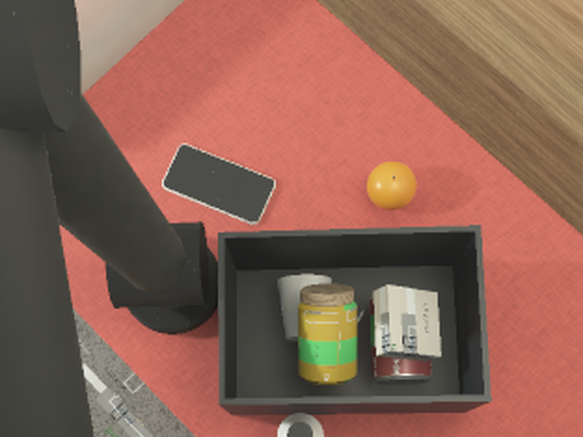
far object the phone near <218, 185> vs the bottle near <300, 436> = The phone.
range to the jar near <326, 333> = 104.6 centimeters.
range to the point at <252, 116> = 126.5 centimeters.
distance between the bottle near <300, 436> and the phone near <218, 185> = 37.8 centimeters.
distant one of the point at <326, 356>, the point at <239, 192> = The point at <239, 192>.
